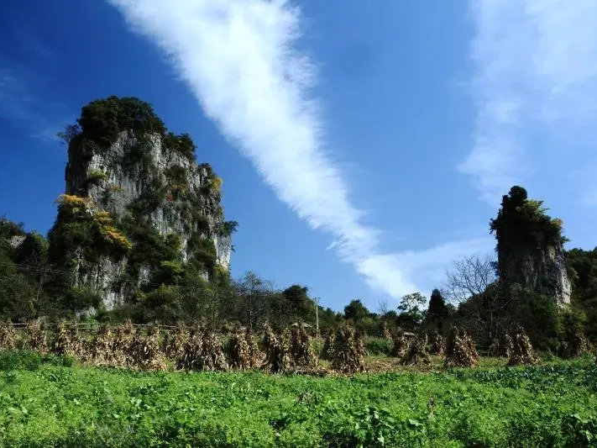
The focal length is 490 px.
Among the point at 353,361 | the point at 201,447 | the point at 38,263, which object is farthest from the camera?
the point at 38,263

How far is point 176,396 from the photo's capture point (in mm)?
11075

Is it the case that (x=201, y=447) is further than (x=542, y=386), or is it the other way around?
(x=542, y=386)

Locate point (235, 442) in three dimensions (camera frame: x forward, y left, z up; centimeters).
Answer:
(621, 79, -275)

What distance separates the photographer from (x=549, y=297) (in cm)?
5043

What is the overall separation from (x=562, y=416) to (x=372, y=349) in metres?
32.2

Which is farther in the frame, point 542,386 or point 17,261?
point 17,261

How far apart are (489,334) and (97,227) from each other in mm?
44753

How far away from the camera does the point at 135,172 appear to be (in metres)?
69.6

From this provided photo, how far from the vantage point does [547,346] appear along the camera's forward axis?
40.7m

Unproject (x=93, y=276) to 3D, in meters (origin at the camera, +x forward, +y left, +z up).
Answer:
(56.91, 23.72, -6.12)

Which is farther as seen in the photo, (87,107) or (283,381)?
(87,107)

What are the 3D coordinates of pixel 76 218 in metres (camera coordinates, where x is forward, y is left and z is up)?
(59.72, 26.94, 0.71)

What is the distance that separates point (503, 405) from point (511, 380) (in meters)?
6.57

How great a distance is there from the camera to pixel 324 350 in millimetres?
30977

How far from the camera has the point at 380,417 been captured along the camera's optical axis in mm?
6926

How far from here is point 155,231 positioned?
66.3m

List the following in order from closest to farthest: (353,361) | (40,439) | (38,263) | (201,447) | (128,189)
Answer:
(201,447), (40,439), (353,361), (38,263), (128,189)

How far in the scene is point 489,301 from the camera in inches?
1833

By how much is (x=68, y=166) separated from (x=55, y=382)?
6016cm

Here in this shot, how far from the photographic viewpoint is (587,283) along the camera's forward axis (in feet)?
205

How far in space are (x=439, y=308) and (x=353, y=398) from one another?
54.8 meters

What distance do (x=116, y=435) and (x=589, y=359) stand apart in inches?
1194
